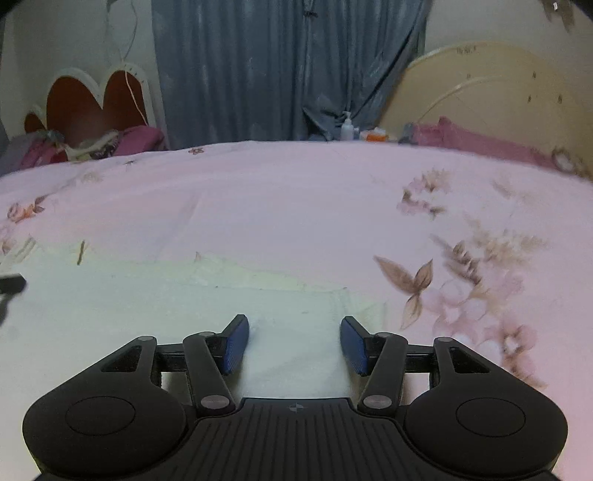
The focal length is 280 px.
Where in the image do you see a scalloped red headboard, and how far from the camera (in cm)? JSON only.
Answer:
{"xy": [89, 104], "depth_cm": 117.1}

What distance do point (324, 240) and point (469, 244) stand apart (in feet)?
0.435

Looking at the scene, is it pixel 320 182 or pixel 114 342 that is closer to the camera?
pixel 114 342

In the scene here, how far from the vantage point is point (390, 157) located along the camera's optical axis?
319 millimetres

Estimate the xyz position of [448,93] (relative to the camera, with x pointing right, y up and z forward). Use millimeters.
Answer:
(768, 830, 1060)

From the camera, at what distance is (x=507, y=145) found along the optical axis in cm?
111.1

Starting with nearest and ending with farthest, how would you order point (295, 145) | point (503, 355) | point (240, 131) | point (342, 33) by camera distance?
point (503, 355) < point (295, 145) < point (342, 33) < point (240, 131)

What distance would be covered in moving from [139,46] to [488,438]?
71.25 inches

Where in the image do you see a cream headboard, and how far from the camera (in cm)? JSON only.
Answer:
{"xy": [493, 85], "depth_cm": 95.6}

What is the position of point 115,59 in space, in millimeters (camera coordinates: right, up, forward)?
(-1073, 1165, 1031)

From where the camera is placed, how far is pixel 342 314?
16.5cm

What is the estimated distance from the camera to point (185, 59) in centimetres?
104.8

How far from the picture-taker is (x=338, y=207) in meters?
0.250

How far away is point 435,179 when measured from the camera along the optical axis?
287 mm

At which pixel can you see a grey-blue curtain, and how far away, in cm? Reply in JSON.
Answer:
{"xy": [259, 67], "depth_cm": 109.0}

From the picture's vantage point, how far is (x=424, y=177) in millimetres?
289

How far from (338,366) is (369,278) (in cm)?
7.5

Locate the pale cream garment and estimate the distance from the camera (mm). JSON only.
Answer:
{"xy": [163, 305], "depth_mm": 168}

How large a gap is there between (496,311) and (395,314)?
0.084 meters

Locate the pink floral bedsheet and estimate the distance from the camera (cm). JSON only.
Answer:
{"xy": [297, 207], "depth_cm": 24.9}

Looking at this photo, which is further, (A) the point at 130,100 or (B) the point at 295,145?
(A) the point at 130,100

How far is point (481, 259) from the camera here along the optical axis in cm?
19.9
